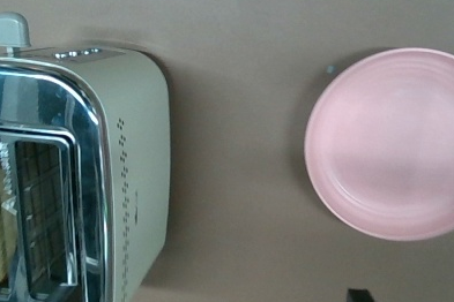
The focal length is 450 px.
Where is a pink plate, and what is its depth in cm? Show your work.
Pixel: (409, 133)
Opposite edges: (409, 48), (409, 240)
Apparent size = 240 - 48 = 192 px
Physical size ≈ 19.8 cm
Depth = focal length · physical size / apparent size = 450 · 19.8 / 192 = 46.4 cm
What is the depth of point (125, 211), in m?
0.367
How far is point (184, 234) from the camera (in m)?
0.526
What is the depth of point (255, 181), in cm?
49.6
